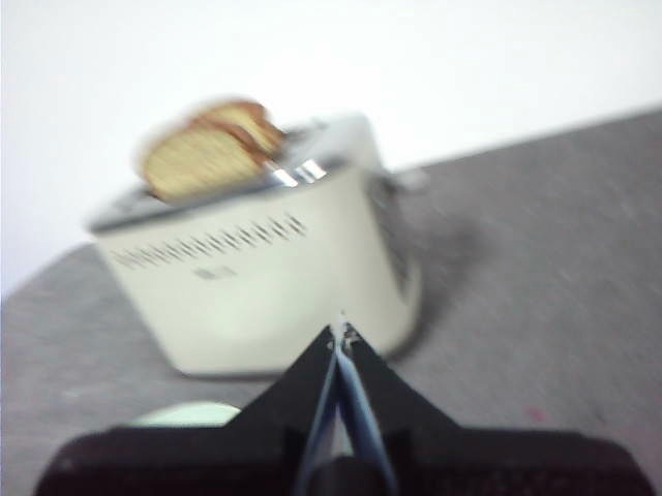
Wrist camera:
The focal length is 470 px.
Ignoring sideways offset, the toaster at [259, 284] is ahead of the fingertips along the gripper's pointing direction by 209mm.
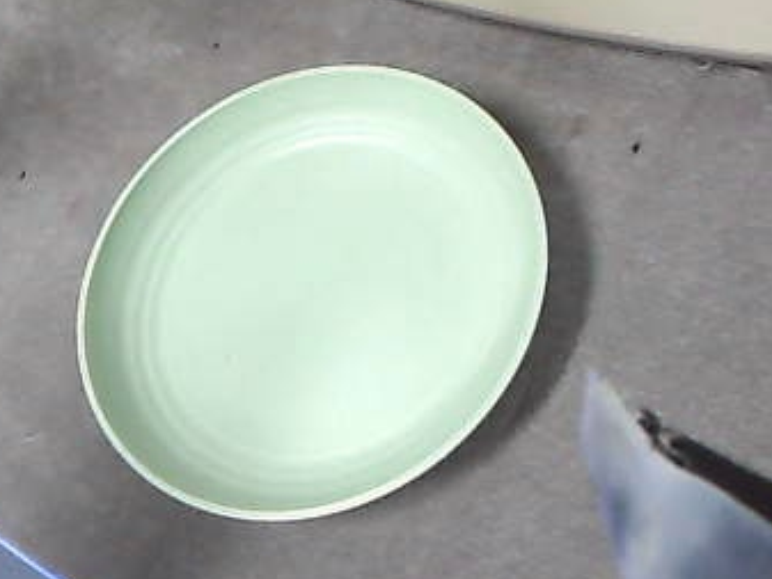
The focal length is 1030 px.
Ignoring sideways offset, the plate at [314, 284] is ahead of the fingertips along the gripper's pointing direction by 275mm.
